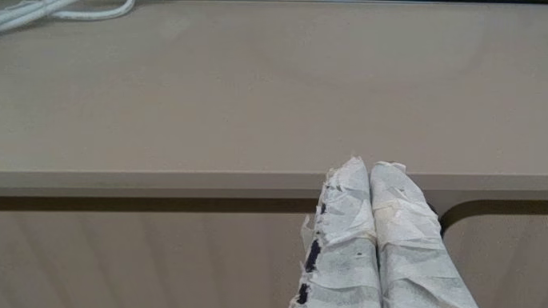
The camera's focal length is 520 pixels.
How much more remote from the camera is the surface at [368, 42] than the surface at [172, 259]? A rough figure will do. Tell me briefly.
Approximately 0.08 meters.
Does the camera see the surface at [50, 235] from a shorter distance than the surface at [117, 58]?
yep
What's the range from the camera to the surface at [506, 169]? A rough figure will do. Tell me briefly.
Roughly 0.36 meters.
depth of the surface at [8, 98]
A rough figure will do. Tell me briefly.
0.45 meters, roughly.
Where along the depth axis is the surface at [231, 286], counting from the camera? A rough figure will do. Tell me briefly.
It's 0.44 meters away.
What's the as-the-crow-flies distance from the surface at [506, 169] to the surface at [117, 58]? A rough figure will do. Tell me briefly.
Straight line: 0.34 meters.
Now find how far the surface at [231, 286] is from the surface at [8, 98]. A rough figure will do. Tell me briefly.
~0.23 meters
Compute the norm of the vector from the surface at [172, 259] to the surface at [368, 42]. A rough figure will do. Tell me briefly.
Roughly 0.26 meters in a straight line.
